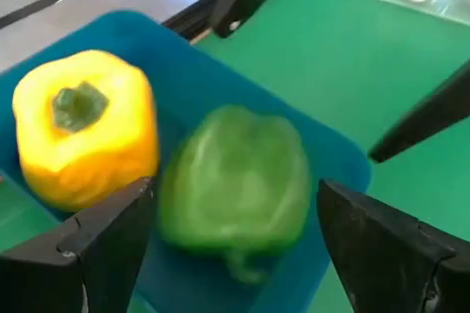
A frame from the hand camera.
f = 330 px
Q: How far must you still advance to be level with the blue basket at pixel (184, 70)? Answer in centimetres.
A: That'd be 12.3 cm.
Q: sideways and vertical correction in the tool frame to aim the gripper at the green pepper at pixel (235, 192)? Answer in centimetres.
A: Go 0.2 cm to the right and 2.2 cm down.
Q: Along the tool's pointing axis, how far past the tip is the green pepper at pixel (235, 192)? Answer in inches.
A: That'd be 1.5 in.
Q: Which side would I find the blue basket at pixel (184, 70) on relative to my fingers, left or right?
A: That's left.
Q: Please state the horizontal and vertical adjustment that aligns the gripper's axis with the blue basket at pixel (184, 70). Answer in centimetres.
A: Aligning the claw with the blue basket at pixel (184, 70) in the tool frame takes 2.6 cm to the left and 2.1 cm up.
